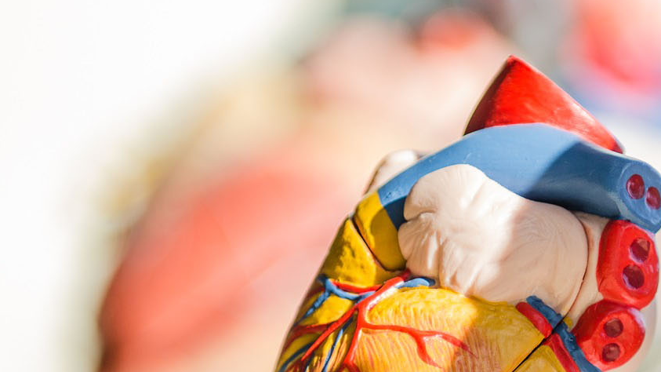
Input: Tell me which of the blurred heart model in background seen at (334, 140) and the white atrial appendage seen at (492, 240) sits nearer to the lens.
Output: The white atrial appendage.
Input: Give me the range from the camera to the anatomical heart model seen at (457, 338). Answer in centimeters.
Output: 57.2 centimetres.
